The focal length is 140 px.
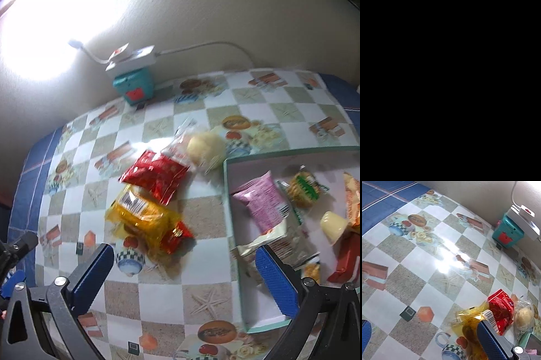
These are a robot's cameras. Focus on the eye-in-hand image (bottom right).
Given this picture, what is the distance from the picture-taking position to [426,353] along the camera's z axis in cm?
20.3

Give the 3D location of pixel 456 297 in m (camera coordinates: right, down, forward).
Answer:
(0.012, 0.055, 0.278)

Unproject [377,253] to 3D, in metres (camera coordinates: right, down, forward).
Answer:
(-0.150, -0.037, 0.252)

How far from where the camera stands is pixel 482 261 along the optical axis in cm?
35.9

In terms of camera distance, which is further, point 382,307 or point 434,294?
point 434,294

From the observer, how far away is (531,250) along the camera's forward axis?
46.1 cm

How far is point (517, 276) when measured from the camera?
0.395 metres

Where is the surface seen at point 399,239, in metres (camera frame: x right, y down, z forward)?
(-0.114, -0.072, 0.290)

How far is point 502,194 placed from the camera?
0.377 metres

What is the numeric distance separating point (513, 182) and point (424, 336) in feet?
1.539

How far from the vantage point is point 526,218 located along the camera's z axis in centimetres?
34.5

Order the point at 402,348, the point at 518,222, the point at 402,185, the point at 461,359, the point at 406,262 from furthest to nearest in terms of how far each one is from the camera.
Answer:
1. the point at 402,185
2. the point at 518,222
3. the point at 406,262
4. the point at 461,359
5. the point at 402,348

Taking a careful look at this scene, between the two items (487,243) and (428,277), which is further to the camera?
(487,243)

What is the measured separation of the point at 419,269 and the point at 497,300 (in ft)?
0.568

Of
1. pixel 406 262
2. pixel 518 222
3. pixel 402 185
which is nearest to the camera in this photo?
pixel 406 262

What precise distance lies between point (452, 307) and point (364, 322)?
0.193m

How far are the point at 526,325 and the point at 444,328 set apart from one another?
203 millimetres

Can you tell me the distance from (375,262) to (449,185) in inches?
14.77

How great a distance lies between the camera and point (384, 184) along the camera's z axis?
383 millimetres

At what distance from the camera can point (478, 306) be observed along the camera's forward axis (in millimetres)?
289

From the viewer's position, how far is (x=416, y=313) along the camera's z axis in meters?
0.229

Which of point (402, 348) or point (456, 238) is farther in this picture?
point (456, 238)

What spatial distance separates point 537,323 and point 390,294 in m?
0.422
